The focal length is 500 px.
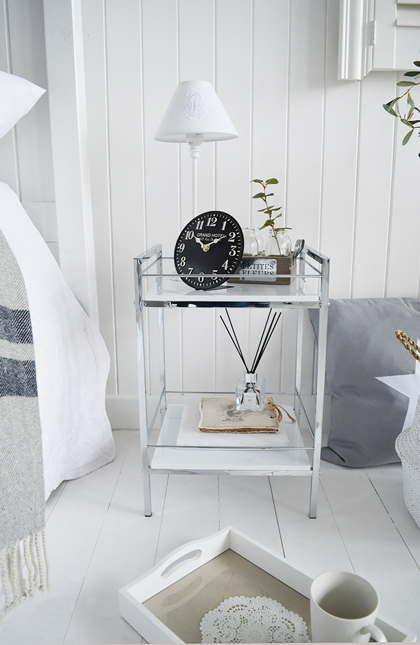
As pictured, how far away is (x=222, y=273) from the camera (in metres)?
1.25

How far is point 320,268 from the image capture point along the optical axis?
1663 millimetres

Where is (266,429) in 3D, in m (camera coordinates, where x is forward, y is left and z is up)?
(1.38, -0.15, -0.29)

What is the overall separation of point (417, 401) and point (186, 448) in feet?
2.13

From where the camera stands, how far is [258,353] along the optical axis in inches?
64.9

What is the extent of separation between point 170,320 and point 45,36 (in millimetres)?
928

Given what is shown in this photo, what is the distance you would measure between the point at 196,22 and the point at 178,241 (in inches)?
29.2

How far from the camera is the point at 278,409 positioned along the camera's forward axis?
1493mm

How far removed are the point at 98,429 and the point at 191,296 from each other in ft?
2.02

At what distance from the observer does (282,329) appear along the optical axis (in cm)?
173

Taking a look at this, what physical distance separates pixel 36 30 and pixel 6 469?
4.21ft

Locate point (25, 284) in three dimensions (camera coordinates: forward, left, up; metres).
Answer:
(1.24, 0.45, 0.09)

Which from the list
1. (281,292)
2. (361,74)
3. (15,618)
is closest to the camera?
(15,618)

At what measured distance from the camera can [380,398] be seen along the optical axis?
152cm

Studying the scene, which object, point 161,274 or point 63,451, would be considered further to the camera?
point 63,451

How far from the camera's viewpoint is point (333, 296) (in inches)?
67.4

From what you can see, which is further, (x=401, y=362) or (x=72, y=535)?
(x=401, y=362)

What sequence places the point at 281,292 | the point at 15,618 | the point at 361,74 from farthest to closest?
the point at 361,74 → the point at 281,292 → the point at 15,618

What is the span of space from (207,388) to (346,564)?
0.78 meters

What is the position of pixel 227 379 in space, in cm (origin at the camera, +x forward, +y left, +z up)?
(177, -6, -20)

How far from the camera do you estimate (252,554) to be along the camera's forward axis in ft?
3.64

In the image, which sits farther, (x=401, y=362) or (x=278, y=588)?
(x=401, y=362)

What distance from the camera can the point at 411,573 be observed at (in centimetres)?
112
